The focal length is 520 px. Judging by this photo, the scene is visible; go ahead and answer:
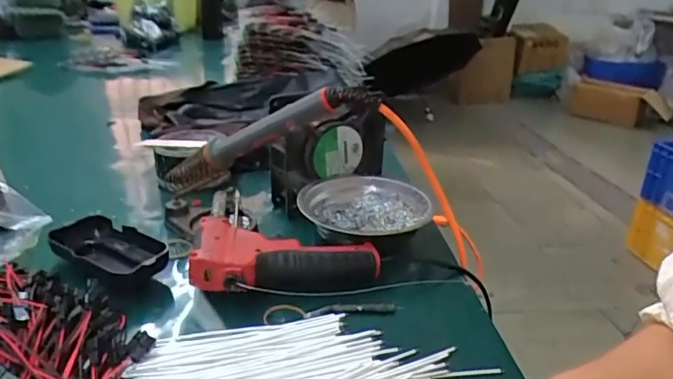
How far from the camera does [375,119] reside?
21.46 inches

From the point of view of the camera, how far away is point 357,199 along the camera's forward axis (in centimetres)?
54.1

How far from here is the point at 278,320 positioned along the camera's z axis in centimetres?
38.6

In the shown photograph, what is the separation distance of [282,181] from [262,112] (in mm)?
370

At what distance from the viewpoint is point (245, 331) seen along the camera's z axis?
367 mm

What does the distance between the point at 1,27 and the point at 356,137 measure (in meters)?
1.567

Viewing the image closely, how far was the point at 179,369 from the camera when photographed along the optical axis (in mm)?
336

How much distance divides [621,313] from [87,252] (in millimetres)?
1693

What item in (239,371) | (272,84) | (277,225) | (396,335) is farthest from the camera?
(272,84)

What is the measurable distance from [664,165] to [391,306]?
5.860 feet

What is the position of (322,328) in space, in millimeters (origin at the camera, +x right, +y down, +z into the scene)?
(-10, 98, 372)

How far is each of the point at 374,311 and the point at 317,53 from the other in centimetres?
67.5

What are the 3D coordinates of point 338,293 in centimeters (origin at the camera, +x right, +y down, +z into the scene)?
(0.1, 7.9, 40.0)

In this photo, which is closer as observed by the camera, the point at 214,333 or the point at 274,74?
the point at 214,333

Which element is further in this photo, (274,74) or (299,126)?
(274,74)

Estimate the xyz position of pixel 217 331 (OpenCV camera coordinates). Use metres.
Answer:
(-0.084, 0.100, 0.368)

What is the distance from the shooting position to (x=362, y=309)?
0.397 metres

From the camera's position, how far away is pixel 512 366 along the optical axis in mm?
349

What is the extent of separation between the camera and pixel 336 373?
0.334 meters

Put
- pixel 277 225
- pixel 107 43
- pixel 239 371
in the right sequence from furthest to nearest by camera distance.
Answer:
pixel 107 43, pixel 277 225, pixel 239 371

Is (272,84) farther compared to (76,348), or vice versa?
(272,84)

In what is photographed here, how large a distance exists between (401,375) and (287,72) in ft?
2.360

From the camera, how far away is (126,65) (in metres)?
1.454
